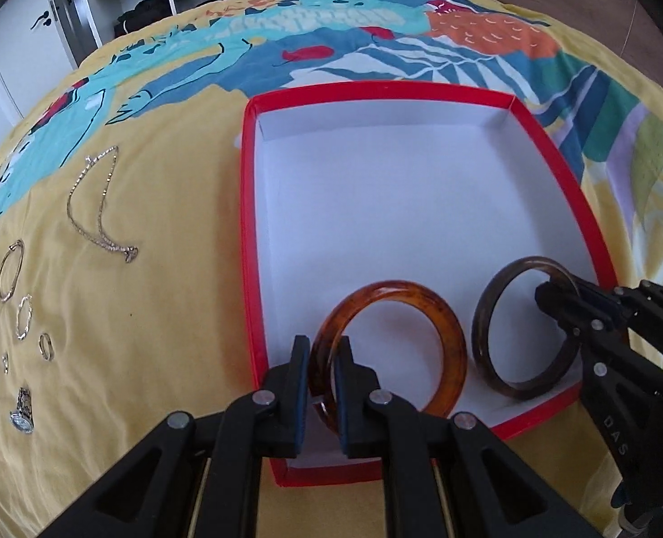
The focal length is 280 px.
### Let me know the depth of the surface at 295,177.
About 165 millimetres.

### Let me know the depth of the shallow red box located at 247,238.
About 115 millimetres.

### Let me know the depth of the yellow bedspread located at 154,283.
About 133 millimetres.

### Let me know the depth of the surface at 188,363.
About 116 millimetres.

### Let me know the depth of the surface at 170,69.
About 262 millimetres.

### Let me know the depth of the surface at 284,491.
About 93 millimetres.

